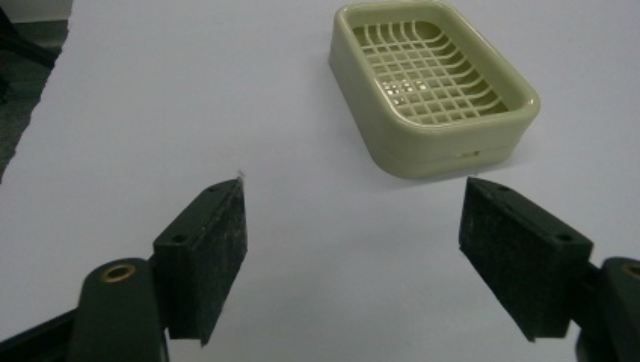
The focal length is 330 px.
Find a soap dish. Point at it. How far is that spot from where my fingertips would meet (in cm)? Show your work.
Where the fingertips would meet: at (348, 202), depth ≈ 11.4 cm
Soap dish: at (432, 83), depth ≈ 19.4 cm
Forward = object depth - fingertip depth = 19.4 - 11.4 = 8.0 cm
Right of the fingertips ≈ 5.7 cm
Down from the fingertips ≈ -6.6 cm
Straight-line distance = √(forward² + right² + down²) = √(8.0² + 5.7² + (-6.6)²) = 11.8 cm
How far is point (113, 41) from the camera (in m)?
0.233
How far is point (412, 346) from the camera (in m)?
0.125
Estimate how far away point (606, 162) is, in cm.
18.5
